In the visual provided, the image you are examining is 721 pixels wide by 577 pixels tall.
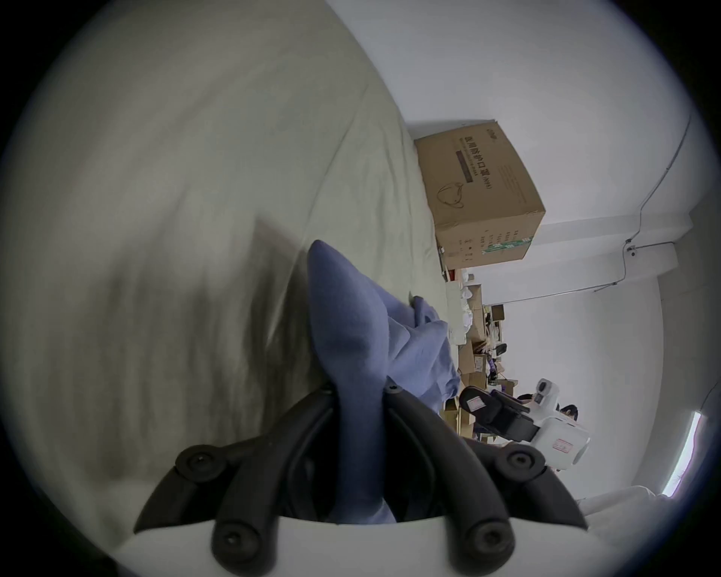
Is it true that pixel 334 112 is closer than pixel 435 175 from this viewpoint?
Yes

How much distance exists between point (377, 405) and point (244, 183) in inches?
4.61

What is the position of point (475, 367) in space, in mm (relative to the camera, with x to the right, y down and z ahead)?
(965, 657, 1556)

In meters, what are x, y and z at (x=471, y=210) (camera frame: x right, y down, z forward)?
(0.446, -0.319, 0.755)

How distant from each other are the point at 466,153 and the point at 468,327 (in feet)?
2.754

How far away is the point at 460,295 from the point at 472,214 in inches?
13.74

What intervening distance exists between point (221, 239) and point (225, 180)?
0.028m

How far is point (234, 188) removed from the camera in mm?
79

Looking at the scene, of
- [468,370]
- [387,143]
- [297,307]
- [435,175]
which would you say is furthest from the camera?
[468,370]

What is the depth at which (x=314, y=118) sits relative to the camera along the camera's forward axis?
14.1 centimetres

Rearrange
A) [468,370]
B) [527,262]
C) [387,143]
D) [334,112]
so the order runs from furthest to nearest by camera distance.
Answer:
[527,262] → [468,370] → [387,143] → [334,112]

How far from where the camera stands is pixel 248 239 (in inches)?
3.45

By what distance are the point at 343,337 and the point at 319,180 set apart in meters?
0.113

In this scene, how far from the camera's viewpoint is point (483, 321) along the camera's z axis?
66.82 inches

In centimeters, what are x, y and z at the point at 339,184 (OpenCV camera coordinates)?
(-1.8, -8.9, 16.6)

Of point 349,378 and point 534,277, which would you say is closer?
point 349,378

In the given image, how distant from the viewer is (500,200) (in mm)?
697

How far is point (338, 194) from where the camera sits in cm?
16.5

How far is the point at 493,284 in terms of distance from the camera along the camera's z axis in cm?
244.7

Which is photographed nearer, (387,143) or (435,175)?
(387,143)

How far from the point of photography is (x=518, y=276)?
7.479ft

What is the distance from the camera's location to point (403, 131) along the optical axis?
2.191 feet

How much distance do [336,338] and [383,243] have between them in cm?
16.8
